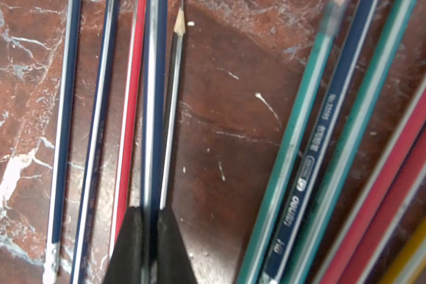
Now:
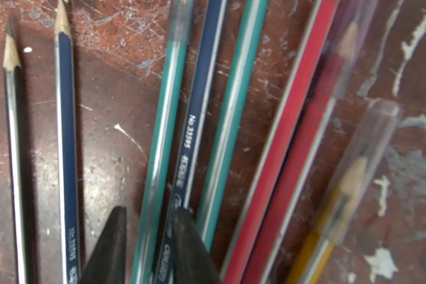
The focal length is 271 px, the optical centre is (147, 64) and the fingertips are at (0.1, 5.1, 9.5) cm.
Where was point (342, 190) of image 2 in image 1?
out of view
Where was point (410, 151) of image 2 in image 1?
out of view
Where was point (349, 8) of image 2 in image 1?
out of view
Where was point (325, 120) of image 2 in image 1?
out of view
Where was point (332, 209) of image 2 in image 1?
out of view
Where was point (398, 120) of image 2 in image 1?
out of view
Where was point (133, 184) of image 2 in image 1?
[265, 144]
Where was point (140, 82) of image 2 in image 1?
[284, 63]
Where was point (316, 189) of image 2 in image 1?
out of view
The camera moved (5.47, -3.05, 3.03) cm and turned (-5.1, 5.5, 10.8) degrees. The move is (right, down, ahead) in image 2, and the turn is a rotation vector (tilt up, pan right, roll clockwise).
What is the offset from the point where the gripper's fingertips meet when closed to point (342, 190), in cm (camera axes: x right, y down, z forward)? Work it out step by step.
In image 1: out of view, so can't triangulate
Estimated depth ≈ 9.1 cm
Right of the camera ≈ 6.6 cm
Down from the camera ≈ 3.9 cm
Offset = (right, down, depth) - fingertips = (6.6, 3.9, 9.1) - (0.1, 5.1, 9.5) = (6.5, -1.2, -0.4) cm
Between the fingers? no
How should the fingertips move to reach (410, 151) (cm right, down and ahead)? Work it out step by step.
In image 1: out of view, so can't triangulate
Estimated depth ≈ 9.3 cm
Right of the camera ≈ 9.1 cm
Down from the camera ≈ 2.8 cm
Offset = (right, down, depth) - fingertips = (9.1, 2.8, 9.3) - (0.1, 5.1, 9.5) = (9.0, -2.3, -0.2) cm
Between the fingers? no
